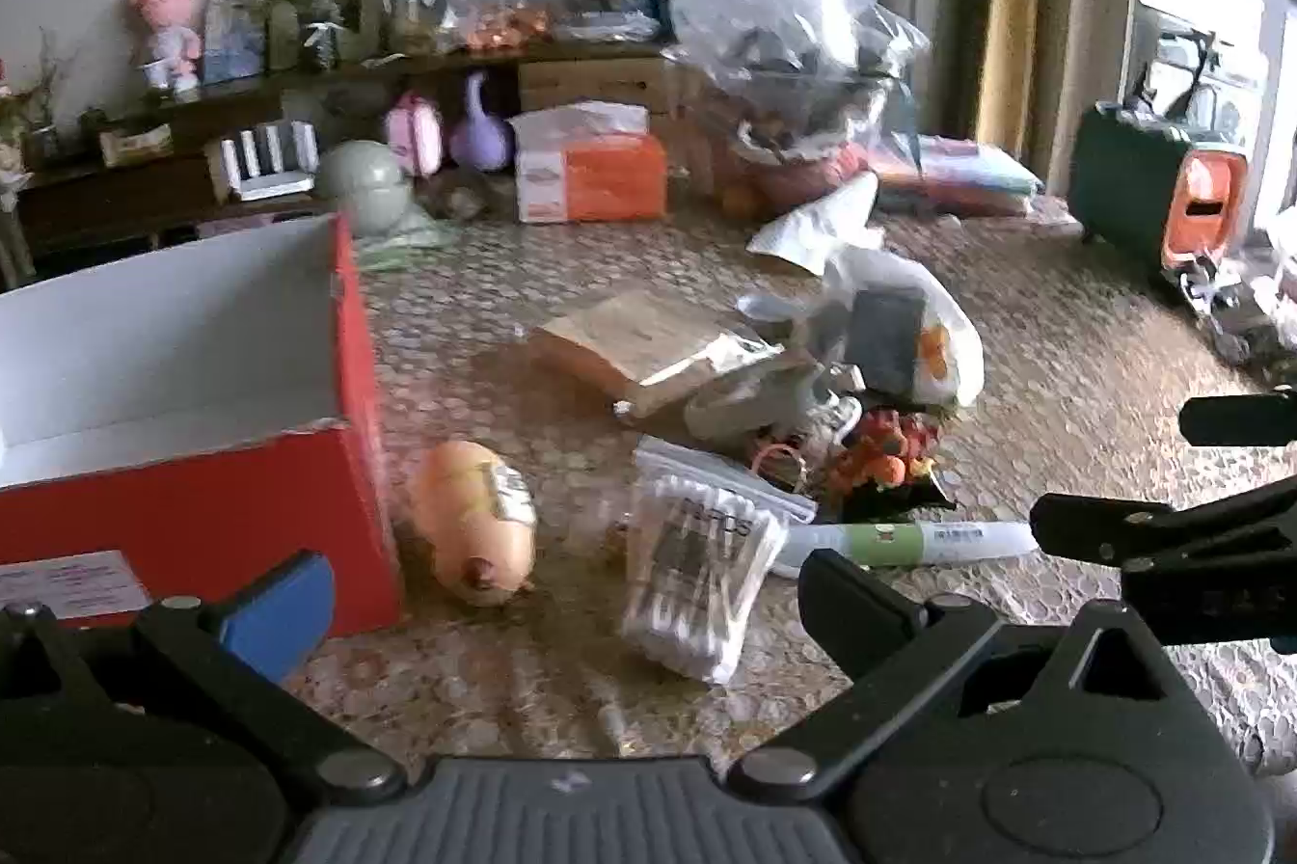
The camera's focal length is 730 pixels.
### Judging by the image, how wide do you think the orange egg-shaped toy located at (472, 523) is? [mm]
approx. 47 mm

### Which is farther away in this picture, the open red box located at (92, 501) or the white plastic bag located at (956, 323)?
the white plastic bag

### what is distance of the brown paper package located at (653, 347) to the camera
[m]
approx. 0.406 m

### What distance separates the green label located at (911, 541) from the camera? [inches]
approx. 11.2 in

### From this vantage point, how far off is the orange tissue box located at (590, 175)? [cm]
approx. 61.6 cm

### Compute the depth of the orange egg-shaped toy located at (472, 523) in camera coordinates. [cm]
approx. 27.6 cm

